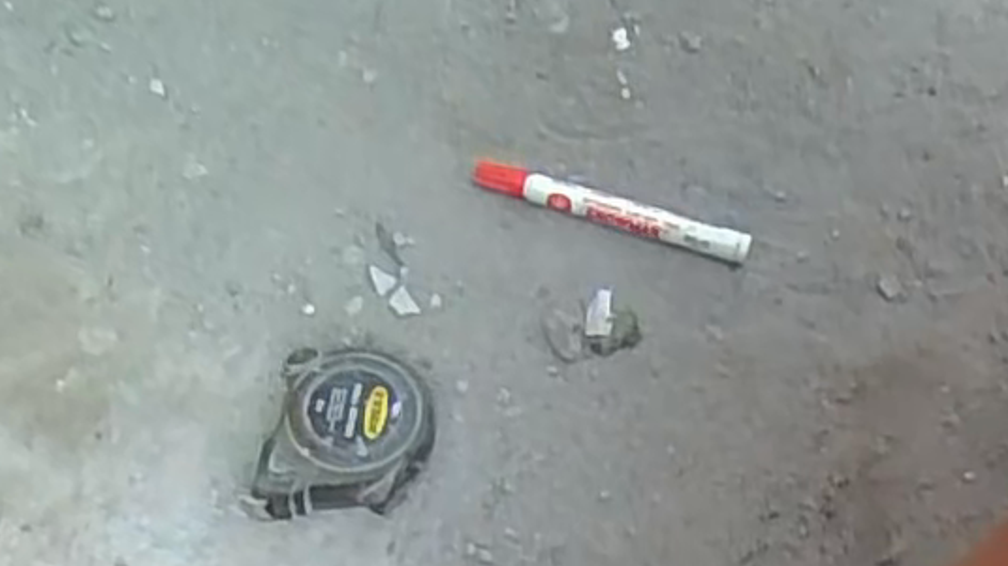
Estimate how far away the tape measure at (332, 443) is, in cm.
56.8
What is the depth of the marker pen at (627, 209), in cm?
65.3
